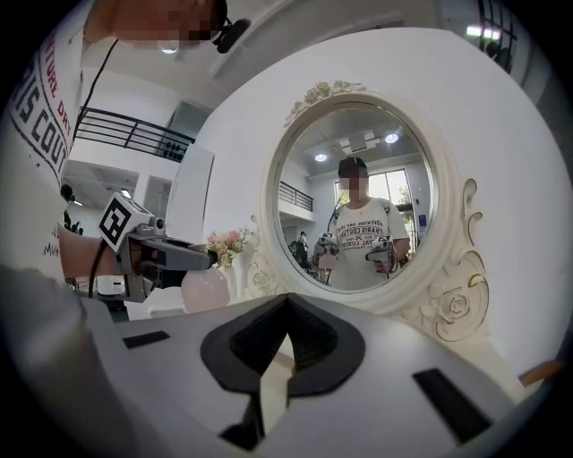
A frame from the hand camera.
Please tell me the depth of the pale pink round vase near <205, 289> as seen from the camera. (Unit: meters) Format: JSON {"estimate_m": 0.174}
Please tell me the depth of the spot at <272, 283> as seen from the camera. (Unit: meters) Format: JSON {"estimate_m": 0.410}
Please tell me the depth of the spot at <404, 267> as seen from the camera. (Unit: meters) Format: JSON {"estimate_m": 0.216}
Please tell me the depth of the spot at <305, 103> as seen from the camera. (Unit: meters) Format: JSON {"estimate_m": 0.374}
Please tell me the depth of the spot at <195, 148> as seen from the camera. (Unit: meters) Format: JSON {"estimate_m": 0.953}
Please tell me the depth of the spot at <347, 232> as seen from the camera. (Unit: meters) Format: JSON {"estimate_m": 0.327}
